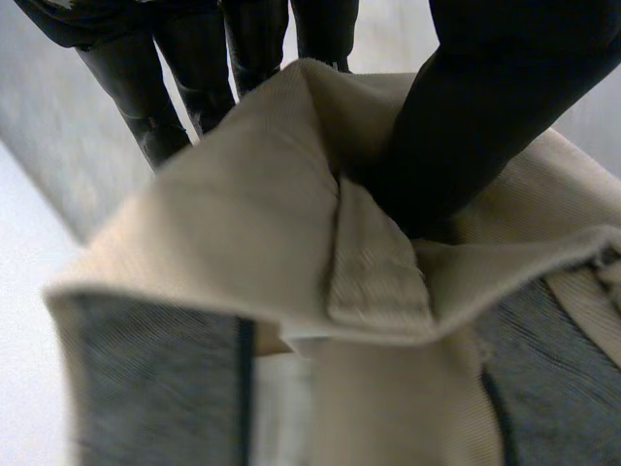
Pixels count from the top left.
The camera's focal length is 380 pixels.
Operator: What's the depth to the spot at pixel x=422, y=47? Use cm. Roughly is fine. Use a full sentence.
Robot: The distance between the camera and the spot at pixel x=422, y=47 comes out to 57 cm.
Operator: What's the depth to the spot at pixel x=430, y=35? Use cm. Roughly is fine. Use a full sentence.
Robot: The distance between the camera and the spot at pixel x=430, y=35 comes out to 57 cm.
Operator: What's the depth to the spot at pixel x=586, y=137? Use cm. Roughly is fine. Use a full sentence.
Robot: The distance between the camera and the spot at pixel x=586, y=137 comes out to 48 cm.
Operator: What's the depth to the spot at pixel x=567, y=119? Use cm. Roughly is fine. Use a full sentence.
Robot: The distance between the camera and the spot at pixel x=567, y=119 comes out to 49 cm.
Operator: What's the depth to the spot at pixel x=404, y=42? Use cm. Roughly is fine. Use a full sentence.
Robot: The distance between the camera and the spot at pixel x=404, y=42 comes out to 57 cm.
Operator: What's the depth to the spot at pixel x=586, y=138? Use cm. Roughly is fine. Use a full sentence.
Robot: The distance between the camera and the spot at pixel x=586, y=138 comes out to 48 cm.
